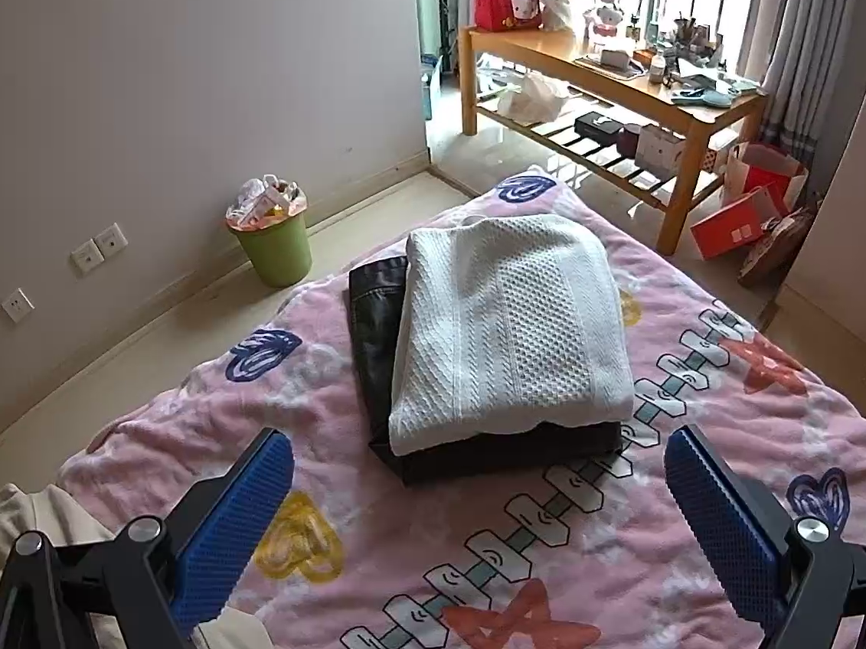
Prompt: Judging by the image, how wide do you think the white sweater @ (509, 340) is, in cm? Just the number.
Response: 27.9

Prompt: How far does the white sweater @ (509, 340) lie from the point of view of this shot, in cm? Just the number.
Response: 55.2

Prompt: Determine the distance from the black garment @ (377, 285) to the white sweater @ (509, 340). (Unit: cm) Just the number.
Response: 25.7

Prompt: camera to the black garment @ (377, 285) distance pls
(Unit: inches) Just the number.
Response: 28.1

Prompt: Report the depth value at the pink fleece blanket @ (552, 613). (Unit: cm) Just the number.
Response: 44.6

